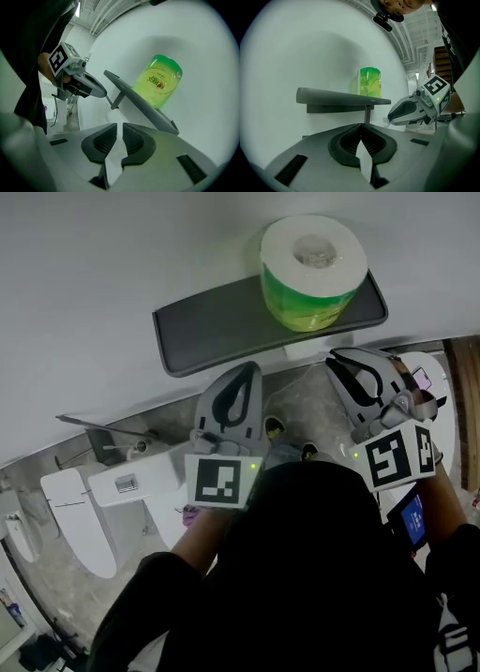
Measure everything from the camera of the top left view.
the old white roll at [112, 114] distance from viewpoint (centimetres): 14.6
d(the point at [127, 75], the old white roll at [112, 114]) (centimetres): 19.2
camera depth of the point at [127, 75] (centimetres): 25.9
nearer item, the point at [141, 112] vs the point at [117, 59]: point at [141, 112]
depth reading for the point at [171, 98] (centimetres): 13.0
spatial distance the point at [141, 112] to the point at [171, 98] (centimetres): 10.7
distance between the point at [143, 118] and the point at [167, 112] (centimetres): 7.8
farther object (the point at [167, 112] | the point at [143, 118]): point at [143, 118]
